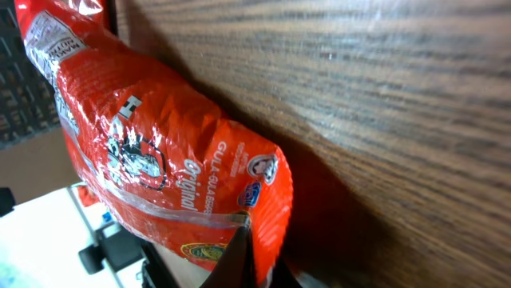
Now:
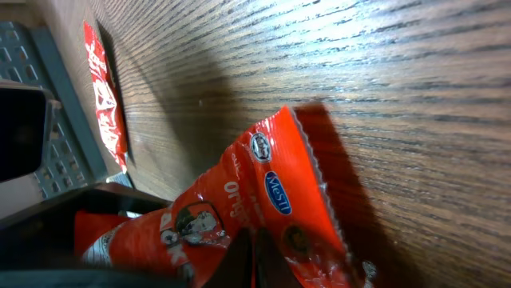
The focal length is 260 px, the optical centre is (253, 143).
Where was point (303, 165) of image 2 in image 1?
moved
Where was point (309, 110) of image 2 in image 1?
moved
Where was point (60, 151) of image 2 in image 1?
[24, 72]
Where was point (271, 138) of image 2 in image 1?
moved
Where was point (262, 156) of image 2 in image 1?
moved
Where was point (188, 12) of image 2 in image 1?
out of view
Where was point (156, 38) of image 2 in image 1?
out of view
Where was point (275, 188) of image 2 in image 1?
moved
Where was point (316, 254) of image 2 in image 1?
moved
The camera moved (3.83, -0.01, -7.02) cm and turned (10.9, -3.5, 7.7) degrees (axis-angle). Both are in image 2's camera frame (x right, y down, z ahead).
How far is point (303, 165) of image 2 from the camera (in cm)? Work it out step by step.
In image 1: it moved, so can't triangulate
Estimated depth ≈ 7.2 cm
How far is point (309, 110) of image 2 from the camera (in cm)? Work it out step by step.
In image 1: it moved, so can't triangulate
Estimated depth ≈ 6.8 cm
